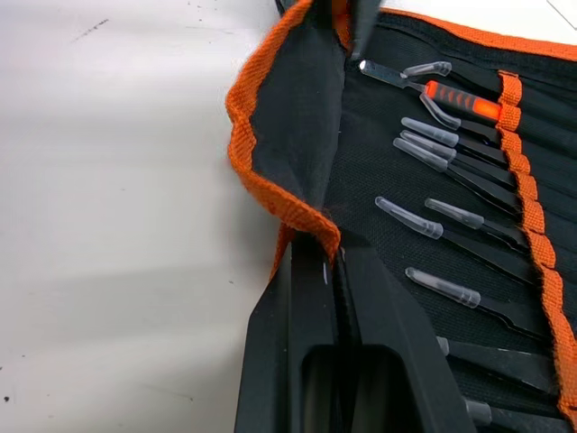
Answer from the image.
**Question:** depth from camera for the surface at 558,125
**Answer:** approximately 16 centimetres

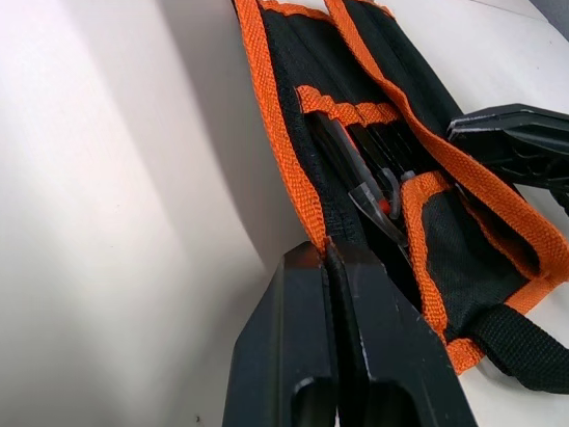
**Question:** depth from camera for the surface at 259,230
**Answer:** approximately 12 centimetres

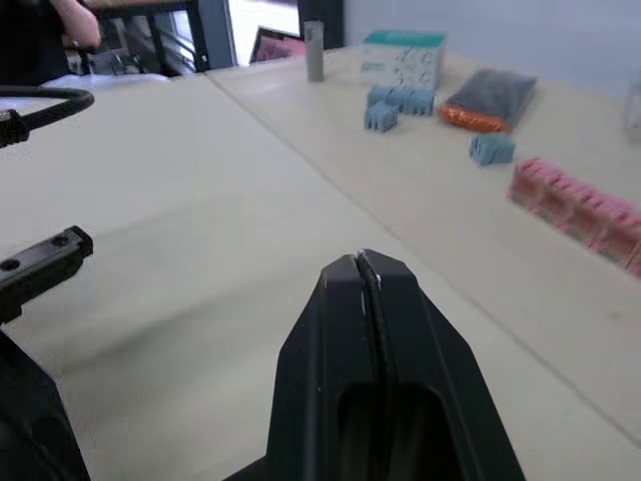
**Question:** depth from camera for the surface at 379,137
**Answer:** approximately 38 centimetres

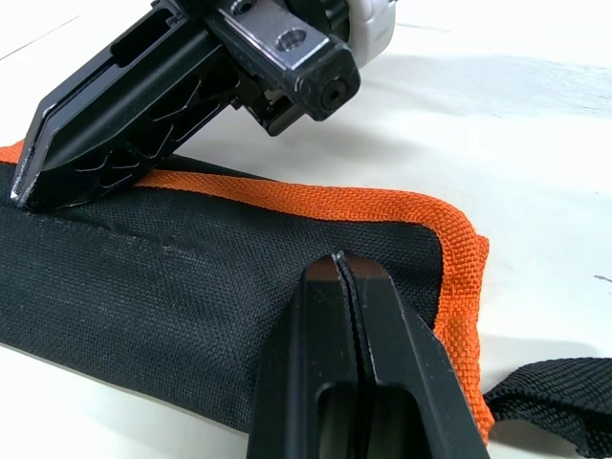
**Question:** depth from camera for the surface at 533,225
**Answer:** approximately 12 centimetres

